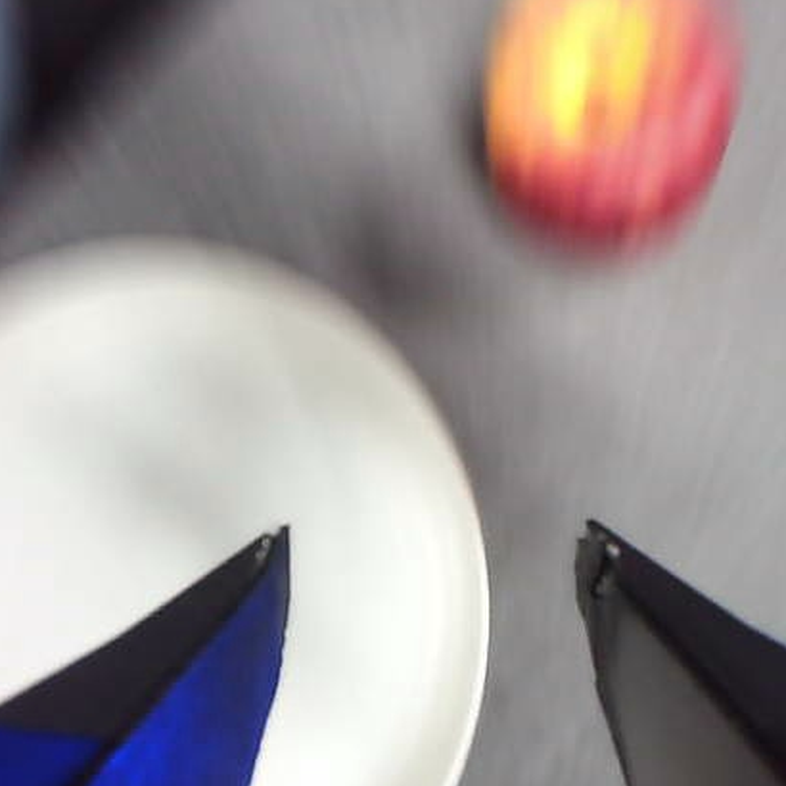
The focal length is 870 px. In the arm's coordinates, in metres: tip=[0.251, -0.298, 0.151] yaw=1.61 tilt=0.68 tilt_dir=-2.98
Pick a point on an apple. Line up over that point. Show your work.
Apple: pixel (614, 87)
Spot straight below the gripper: (484, 607)
Gap right in the picture ≈ 0.045 m
Gap up in the picture ≈ 0.143 m
Picture right, in the arm's axes = (cos(yaw), sin(yaw)) = (cos(1.61), sin(1.61)) = (-0.039, 0.999)
Picture up, in the arm's axes = (-sin(yaw), cos(yaw)) = (-0.999, -0.039)
Move = gap right × picture right + gap up × picture up = 0.045 × (-0.039, 0.999) + 0.143 × (-0.999, -0.039) = (-0.145, 0.039) m
New position = tip + move = (0.251, -0.298) + (-0.145, 0.039) = (0.106, -0.259) m
Length of the move = √((-0.145)² + 0.039²) = 0.150 m
Already lined up (within 0.02 m)? 0.150 ≥ 0.02, so no
